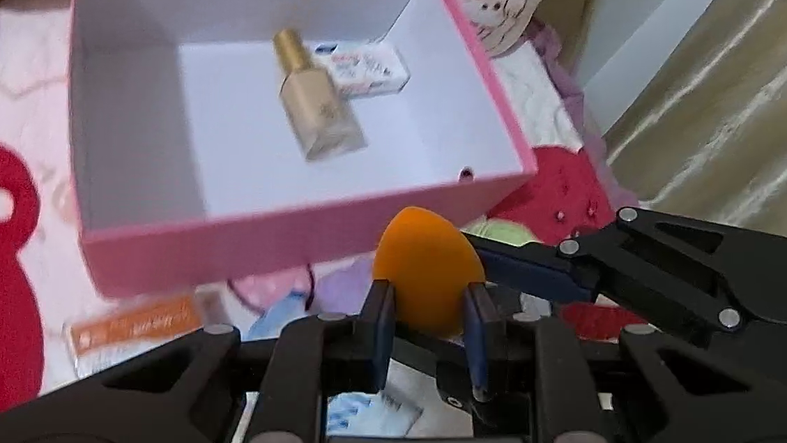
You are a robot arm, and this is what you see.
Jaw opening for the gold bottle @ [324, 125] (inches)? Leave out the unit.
1.6

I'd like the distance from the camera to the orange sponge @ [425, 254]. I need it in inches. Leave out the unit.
6.1

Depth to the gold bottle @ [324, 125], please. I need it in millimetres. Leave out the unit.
376

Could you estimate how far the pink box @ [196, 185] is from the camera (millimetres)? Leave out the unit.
339

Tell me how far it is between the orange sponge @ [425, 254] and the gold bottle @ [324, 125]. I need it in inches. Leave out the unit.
9.5

